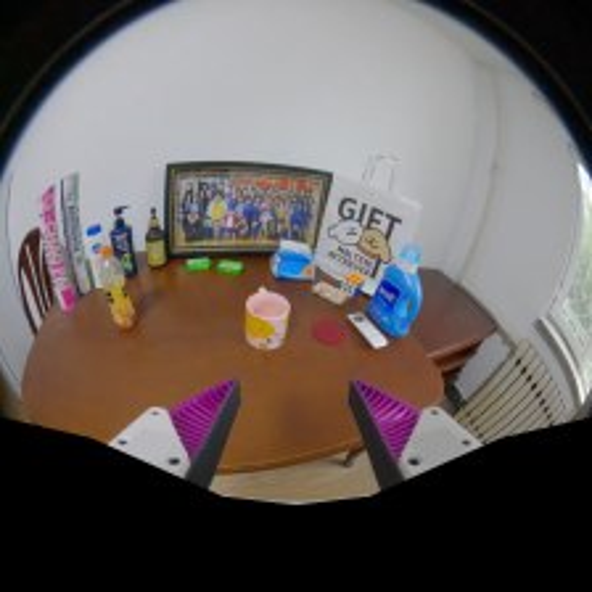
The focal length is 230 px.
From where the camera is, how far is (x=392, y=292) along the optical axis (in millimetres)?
587

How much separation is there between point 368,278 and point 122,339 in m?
0.75

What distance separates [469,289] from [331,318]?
1140 millimetres

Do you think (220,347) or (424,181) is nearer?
(220,347)

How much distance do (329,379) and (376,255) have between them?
424 mm

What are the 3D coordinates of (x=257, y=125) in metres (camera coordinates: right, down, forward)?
(-0.145, -0.615, 0.662)

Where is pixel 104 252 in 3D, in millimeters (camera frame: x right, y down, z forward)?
(-411, -90, 351)

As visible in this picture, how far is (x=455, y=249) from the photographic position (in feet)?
4.23

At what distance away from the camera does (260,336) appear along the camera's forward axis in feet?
1.58

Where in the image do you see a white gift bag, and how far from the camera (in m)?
[371,223], 0.672 m

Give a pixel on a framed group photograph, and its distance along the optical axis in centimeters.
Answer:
(247, 207), 78.4 centimeters

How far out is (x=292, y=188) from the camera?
808mm

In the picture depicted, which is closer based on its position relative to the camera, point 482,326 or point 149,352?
point 149,352

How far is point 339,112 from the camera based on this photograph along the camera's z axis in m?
0.70

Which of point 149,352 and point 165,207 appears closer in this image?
point 149,352

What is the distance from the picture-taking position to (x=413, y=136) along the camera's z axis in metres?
0.82

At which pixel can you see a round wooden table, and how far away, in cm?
[159, 371], 39.8 cm

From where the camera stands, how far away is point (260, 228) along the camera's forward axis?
83.5cm

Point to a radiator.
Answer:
(519,389)

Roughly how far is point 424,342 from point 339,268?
409 millimetres

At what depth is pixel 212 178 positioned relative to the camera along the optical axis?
695mm
